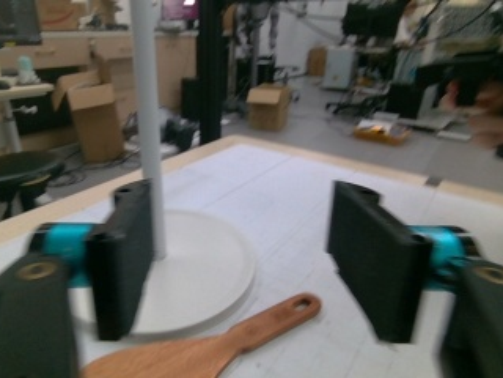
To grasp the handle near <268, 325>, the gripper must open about 0.9 in.
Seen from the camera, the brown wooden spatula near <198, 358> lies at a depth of 10.4 in.
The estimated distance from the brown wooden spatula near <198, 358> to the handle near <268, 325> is 2.5 in.
